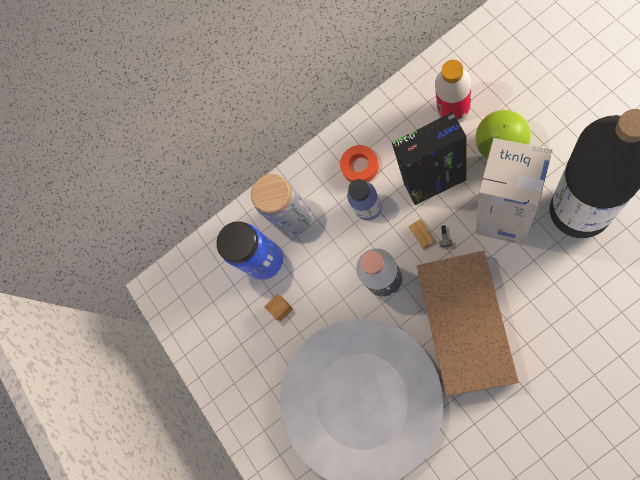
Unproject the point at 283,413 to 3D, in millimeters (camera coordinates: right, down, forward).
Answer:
(-54, 259, 927)

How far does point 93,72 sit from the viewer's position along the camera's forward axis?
1.938 metres

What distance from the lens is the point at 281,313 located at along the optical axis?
3.128 ft

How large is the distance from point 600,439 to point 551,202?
1.098 ft

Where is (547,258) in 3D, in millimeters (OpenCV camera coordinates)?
(334, 27, 912)

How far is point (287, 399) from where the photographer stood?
0.932 metres

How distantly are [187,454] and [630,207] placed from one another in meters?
0.796

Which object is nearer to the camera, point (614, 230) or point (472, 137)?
point (614, 230)

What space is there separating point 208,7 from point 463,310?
55.34 inches

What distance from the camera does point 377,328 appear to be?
0.927 meters

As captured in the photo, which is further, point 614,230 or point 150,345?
point 150,345

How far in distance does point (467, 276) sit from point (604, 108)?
338 mm

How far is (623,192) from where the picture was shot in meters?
0.701

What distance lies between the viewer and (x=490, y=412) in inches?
34.65

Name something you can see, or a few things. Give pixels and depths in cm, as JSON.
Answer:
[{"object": "plate", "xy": [361, 401], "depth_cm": 92.0}]

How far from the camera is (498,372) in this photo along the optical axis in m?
0.858

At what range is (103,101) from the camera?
1.903 metres
